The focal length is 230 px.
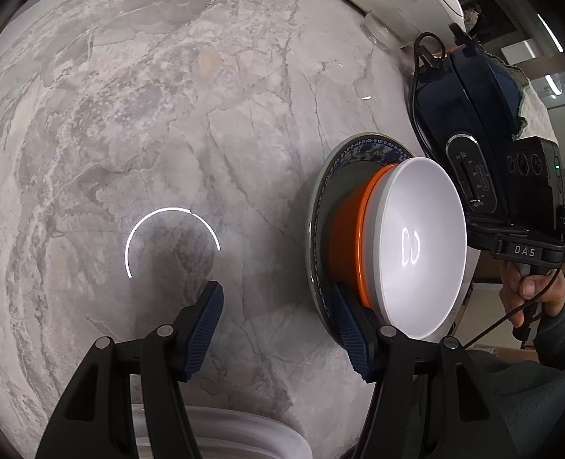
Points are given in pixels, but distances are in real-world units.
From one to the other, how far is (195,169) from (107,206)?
0.058 m

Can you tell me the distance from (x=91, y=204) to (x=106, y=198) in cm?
1.1

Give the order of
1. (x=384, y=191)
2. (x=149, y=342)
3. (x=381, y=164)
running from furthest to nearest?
(x=381, y=164) > (x=384, y=191) > (x=149, y=342)

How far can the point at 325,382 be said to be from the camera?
0.519 ft

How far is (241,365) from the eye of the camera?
5.11 inches

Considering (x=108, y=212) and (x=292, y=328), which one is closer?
(x=108, y=212)

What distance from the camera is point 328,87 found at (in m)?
0.185

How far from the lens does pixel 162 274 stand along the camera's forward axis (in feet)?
0.376

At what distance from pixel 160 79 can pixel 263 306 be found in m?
0.174

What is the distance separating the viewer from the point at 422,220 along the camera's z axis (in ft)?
0.477

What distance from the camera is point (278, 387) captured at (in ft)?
0.458

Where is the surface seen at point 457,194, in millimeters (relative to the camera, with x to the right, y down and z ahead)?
(123, -25, 124)

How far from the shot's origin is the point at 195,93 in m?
0.129

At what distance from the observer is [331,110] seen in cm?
18.3

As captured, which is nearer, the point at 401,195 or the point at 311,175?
the point at 401,195

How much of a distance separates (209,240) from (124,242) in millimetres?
52

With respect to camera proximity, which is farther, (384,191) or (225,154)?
(225,154)

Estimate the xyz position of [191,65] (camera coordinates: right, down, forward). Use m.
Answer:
(-0.068, -0.124, 0.128)

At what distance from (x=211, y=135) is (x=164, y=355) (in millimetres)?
127

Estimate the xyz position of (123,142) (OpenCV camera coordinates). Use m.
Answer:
(-0.097, -0.054, 0.107)

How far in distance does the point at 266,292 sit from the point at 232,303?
23 millimetres

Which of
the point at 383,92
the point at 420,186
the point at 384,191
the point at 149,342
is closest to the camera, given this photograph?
the point at 149,342

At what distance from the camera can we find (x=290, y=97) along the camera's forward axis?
0.539ft
